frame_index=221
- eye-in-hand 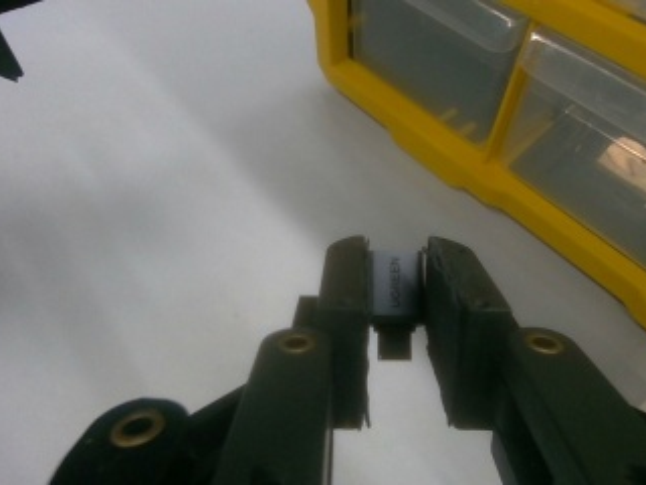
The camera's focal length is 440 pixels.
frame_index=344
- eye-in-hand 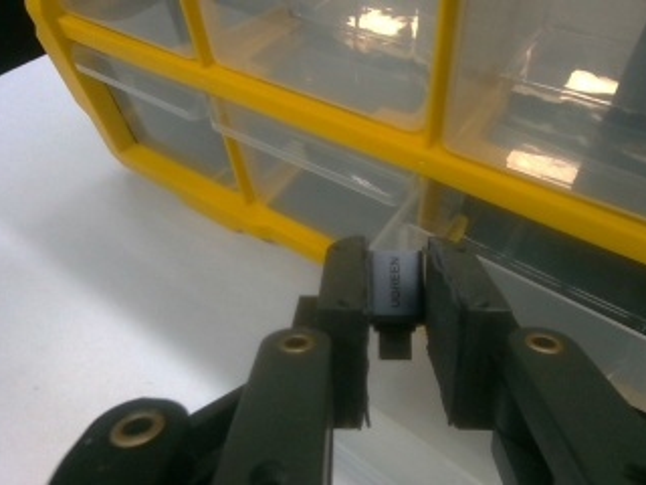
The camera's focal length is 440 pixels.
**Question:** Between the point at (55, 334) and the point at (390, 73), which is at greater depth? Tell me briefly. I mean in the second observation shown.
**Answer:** That would be the point at (55, 334).

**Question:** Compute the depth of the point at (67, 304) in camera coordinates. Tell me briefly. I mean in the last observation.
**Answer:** Roughly 11.2 inches.

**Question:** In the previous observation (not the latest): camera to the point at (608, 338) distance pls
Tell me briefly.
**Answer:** Roughly 8.1 inches.

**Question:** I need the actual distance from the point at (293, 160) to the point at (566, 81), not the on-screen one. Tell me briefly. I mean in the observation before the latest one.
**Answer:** About 6.3 inches apart.

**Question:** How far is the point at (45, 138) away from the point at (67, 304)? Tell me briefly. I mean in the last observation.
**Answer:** Best guess: 7.5 inches.

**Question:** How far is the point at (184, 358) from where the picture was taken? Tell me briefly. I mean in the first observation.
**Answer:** Approximately 8.5 inches.

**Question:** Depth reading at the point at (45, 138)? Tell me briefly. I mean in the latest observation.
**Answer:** Depth: 15.7 inches.

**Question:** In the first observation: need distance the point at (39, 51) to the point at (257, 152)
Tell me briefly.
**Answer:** Looks like 8.0 inches.

